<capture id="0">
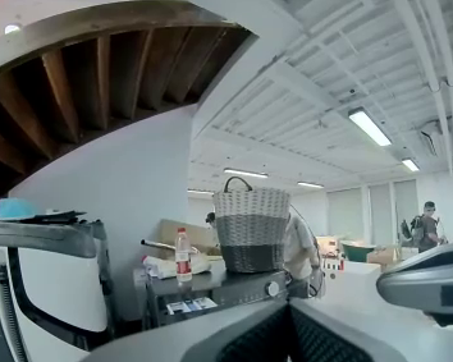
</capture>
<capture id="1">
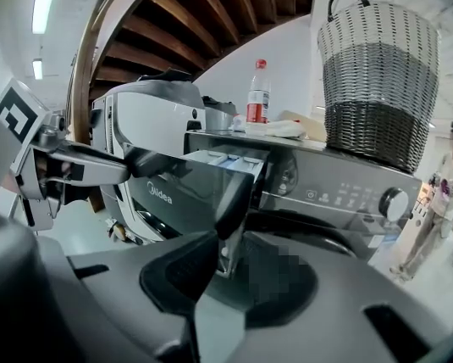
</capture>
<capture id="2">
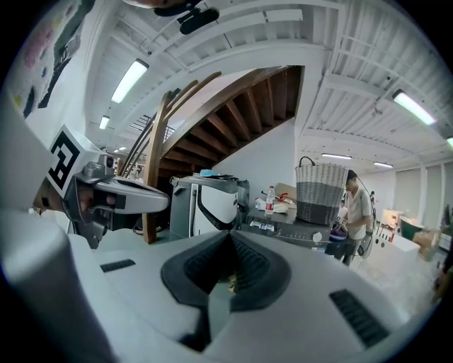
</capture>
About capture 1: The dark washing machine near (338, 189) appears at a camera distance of eighteen centimetres.
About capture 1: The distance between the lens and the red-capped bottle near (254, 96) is thirty centimetres.
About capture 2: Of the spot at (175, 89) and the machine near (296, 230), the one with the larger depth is the spot at (175, 89).
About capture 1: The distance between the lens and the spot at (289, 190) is twenty-one centimetres.
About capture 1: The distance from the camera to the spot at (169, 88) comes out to forty-five centimetres.
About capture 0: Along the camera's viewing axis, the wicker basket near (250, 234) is eighty-eight centimetres out.
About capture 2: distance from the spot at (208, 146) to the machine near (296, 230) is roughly one hundred sixty-nine centimetres
